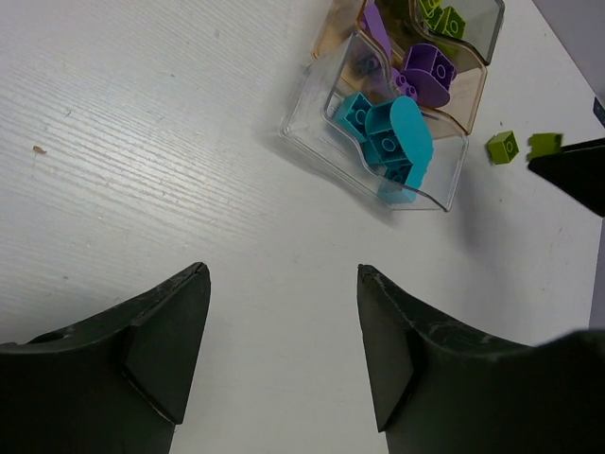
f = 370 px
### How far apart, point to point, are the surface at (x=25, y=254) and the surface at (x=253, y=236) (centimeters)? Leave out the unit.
15.3

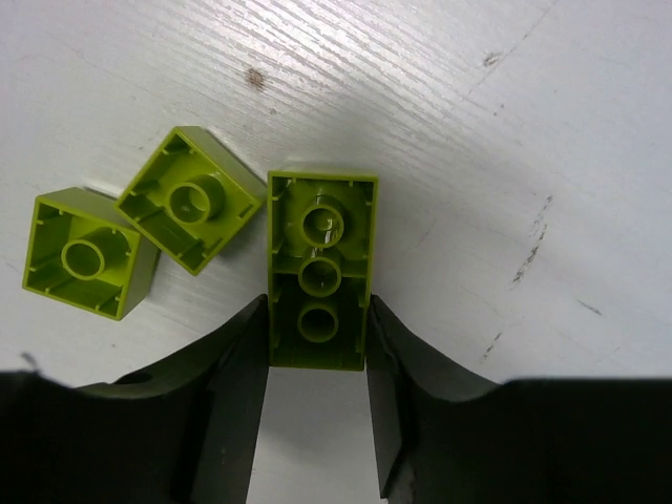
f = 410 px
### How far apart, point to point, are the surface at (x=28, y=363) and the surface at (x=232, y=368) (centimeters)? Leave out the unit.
12.7

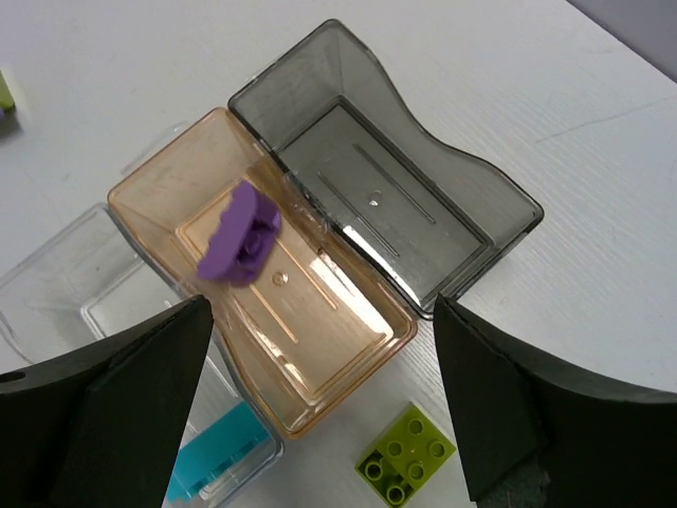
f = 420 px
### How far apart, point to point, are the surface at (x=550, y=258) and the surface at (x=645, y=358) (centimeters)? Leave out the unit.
7.8

